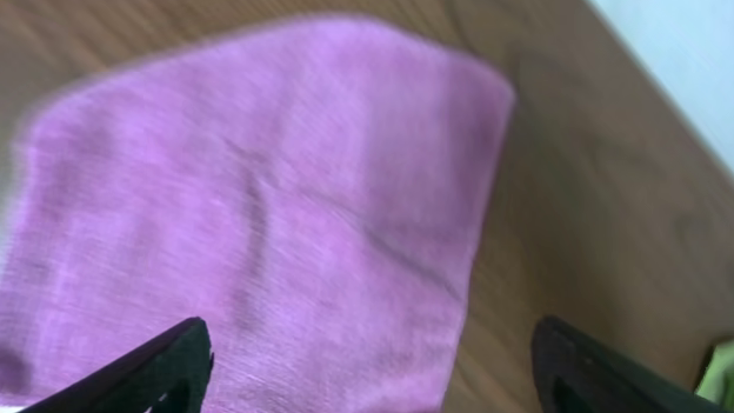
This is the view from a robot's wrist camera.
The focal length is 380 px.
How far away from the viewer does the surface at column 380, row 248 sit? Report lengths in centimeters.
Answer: about 28.3 cm
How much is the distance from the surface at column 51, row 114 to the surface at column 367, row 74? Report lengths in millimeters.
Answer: about 204 mm
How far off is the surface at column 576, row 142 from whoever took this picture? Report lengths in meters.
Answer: about 0.346 m
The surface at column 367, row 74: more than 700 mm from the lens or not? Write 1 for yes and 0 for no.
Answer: 0
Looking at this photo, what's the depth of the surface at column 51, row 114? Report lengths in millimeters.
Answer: about 225 mm
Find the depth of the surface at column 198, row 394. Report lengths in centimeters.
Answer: about 8.9 cm
